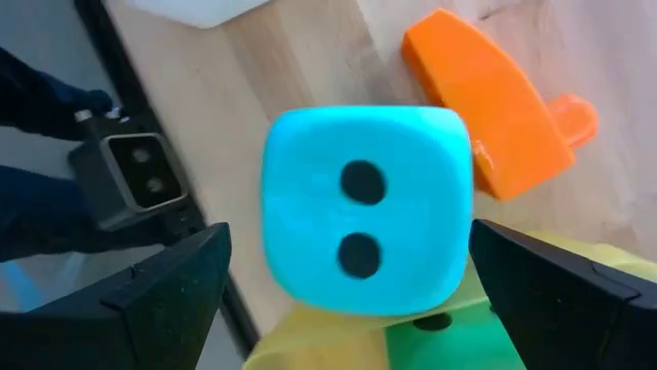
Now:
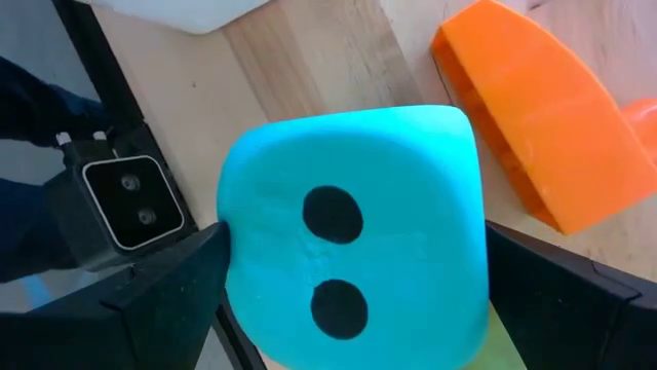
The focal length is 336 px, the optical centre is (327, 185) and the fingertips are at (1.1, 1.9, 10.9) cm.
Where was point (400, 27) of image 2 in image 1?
[375, 30]
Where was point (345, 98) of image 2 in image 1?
[328, 88]
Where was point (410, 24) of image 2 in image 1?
[383, 27]
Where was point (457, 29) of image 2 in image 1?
[419, 35]
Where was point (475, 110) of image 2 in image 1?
[436, 101]
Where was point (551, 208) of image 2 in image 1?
[491, 179]
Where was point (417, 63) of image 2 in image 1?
[388, 60]
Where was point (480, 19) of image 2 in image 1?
[438, 27]
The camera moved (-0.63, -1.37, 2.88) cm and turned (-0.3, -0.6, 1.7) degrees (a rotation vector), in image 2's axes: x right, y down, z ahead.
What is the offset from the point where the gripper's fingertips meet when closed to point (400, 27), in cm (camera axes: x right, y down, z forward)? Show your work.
Same point in image 1: (375, 30)
Lens distortion: small
Without the rotation = (375, 30) rotated by (0.3, 0.6, -1.7) degrees = (374, 26)
Shift in x = 374 − 400 = -26 px
Pixels from centre = 374 − 327 = 47 px
Depth = (focal length × move right − pixels from centre × move ahead) ÷ shift = (336 × (-0.63) − 47 × 2.88) ÷ (-26) = (-211.68 − 135.36) ÷ (-26) = -347.04 ÷ (-26) = 13.3 cm
Right of the camera = (x − centre x) × depth ÷ focal length = (400 − 327) × 13.3 ÷ 336 = 2.9 cm
Down from the camera = (y − centre y) × depth ÷ focal length = (27 − 185) × 13.3 ÷ 336 = -6.3 cm
From the fingertips = (right, down, depth) − fingertips = (2.9, -6.3, 13.3) − (1.1, 1.9, 10.9) = (1.8, -8.2, 2.4) cm
Between the fingers? no
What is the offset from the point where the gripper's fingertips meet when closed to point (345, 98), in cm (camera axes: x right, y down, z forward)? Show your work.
Same point in image 1: (328, 88)
Lens distortion: small
Without the rotation = (328, 88) rotated by (0.3, 0.6, -1.7) degrees = (329, 86)
Shift in x = 329 − 345 = -16 px
Pixels from centre = 329 − 327 = 2 px
Depth = (focal length × move right − pixels from centre × move ahead) ÷ shift = (336 × (-0.63) − 2 × 2.88) ÷ (-16) = (-211.68 − 5.76) ÷ (-16) = -217.44 ÷ (-16) = 13.6 cm
Right of the camera = (x − centre x) × depth ÷ focal length = (345 − 327) × 13.6 ÷ 336 = 0.7 cm
Down from the camera = (y − centre y) × depth ÷ focal length = (98 − 185) × 13.6 ÷ 336 = -3.5 cm
From the fingertips = (right, down, depth) − fingertips = (0.7, -3.5, 13.6) − (1.1, 1.9, 10.9) = (-0.4, -5.4, 2.7) cm
Between the fingers? no
